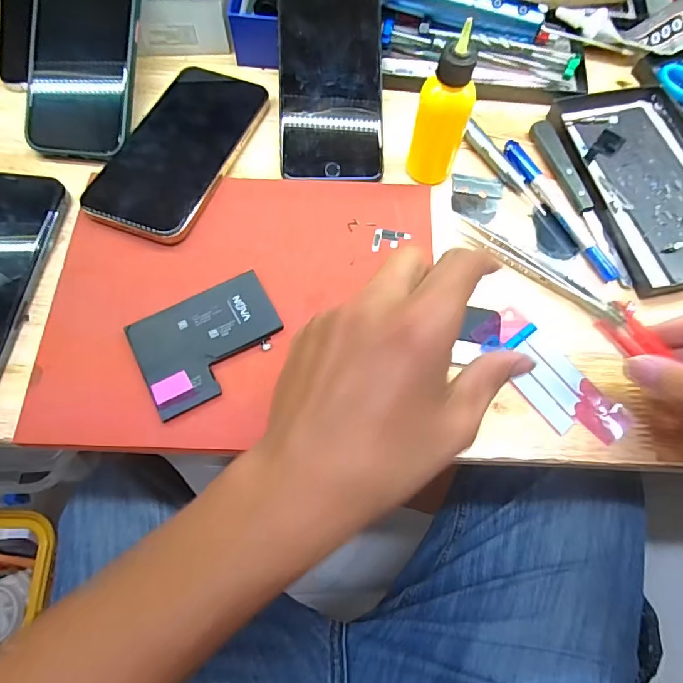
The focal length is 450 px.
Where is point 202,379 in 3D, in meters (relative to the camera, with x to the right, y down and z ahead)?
(-0.084, 0.023, 0.269)

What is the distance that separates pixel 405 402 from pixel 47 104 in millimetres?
334

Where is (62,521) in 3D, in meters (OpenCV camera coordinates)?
(-0.322, 0.207, 0.516)

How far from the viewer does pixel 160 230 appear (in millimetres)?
298

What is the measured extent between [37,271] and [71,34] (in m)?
0.17

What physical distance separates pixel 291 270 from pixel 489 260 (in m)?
0.14

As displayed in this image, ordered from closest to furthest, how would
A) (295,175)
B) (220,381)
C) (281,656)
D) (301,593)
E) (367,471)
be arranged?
1. (367,471)
2. (220,381)
3. (295,175)
4. (281,656)
5. (301,593)

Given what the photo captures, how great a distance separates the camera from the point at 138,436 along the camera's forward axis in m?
0.26

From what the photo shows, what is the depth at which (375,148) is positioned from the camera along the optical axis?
1.093 ft

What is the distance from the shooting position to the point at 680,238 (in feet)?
1.06

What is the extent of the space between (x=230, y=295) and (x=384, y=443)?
166 millimetres

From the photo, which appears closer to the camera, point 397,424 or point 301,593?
point 397,424

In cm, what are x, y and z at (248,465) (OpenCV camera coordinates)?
(-3.8, 5.0, 18.0)

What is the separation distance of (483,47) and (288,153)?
0.642 ft

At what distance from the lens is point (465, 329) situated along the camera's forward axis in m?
0.29

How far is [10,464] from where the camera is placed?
24.91 inches

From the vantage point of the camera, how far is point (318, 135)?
1.082ft

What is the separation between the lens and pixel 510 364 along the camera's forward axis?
0.688ft

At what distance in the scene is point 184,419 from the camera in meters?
0.26

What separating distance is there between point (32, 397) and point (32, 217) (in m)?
0.12

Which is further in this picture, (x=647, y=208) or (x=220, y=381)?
(x=647, y=208)

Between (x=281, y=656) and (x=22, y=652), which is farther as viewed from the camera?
(x=281, y=656)

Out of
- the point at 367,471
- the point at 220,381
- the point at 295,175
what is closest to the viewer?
the point at 367,471
